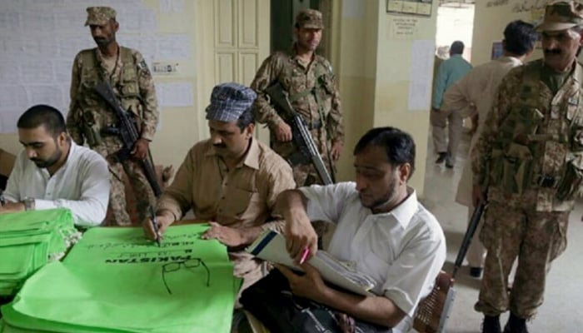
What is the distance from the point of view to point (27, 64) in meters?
3.58

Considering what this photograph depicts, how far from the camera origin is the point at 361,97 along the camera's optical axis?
426cm

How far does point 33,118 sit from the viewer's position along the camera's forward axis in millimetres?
1813

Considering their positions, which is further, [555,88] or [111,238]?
[555,88]

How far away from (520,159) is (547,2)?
4.29m

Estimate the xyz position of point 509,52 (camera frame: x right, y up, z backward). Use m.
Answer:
(1.25, 0.66, -2.82)

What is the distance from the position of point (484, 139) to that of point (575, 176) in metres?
0.40

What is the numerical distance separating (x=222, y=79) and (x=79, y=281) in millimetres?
3147

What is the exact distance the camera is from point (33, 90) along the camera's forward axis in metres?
3.64

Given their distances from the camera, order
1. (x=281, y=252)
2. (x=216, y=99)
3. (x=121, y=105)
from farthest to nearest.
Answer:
(x=121, y=105) → (x=216, y=99) → (x=281, y=252)

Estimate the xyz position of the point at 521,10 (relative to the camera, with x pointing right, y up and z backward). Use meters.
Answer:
(2.83, 1.92, -6.05)

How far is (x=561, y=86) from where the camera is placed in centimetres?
199

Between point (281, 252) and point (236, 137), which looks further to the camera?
point (236, 137)

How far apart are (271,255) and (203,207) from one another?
684 millimetres

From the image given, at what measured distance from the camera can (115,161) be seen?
3021 mm

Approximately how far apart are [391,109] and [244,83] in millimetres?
1264

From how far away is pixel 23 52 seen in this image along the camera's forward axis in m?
3.56

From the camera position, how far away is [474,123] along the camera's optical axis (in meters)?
3.06

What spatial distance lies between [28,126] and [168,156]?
212 centimetres

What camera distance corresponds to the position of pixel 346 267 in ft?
4.01

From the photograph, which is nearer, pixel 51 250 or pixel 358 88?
pixel 51 250

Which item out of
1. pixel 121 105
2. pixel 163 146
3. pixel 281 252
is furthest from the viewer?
pixel 163 146

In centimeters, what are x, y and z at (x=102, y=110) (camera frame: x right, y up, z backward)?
(-114, 34, -296)
